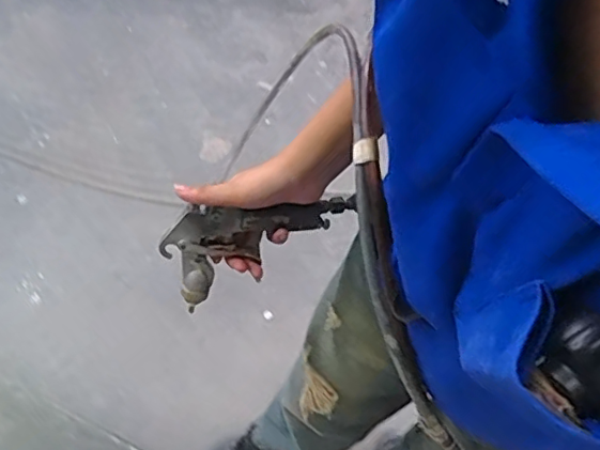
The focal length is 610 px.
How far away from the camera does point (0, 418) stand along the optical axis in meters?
0.912

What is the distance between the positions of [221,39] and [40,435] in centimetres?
144.1

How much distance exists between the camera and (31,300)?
1.429m

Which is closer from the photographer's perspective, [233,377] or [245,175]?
[245,175]

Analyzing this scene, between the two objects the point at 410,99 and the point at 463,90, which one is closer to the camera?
the point at 463,90

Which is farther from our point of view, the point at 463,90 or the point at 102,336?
the point at 102,336

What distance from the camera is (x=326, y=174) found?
0.578m

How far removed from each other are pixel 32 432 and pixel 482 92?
89.6cm

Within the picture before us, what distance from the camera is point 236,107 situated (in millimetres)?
1782

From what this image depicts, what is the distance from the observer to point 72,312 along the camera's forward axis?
4.676 feet

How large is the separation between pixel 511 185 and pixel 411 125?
2.65 inches

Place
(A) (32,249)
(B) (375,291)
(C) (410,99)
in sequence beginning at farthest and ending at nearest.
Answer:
(A) (32,249) > (B) (375,291) > (C) (410,99)

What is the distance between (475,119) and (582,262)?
0.247 feet

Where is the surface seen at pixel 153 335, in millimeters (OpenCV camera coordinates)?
(-349, 261, 1414)

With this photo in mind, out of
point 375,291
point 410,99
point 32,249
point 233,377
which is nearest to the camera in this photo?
point 410,99

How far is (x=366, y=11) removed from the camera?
6.786 ft

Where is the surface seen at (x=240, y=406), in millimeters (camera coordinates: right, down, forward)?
(-134, 401, 1329)

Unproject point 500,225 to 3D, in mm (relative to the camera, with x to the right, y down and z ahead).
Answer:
(91, 0, 287)

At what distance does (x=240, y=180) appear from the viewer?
0.574 meters

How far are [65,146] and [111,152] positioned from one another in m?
0.140

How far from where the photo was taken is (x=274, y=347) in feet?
4.573

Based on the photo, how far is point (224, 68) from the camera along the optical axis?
1880 millimetres

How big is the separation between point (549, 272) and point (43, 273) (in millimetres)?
1430
